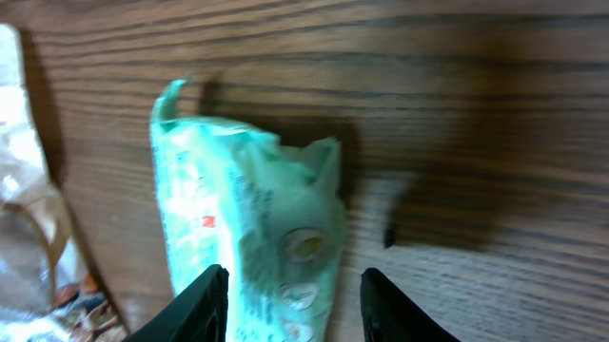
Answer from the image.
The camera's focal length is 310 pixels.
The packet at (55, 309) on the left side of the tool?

Yes.

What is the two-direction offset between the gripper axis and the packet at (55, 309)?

The gripper should go 151 millimetres to the left and 84 millimetres down.

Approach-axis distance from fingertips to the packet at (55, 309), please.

62 millimetres or so.

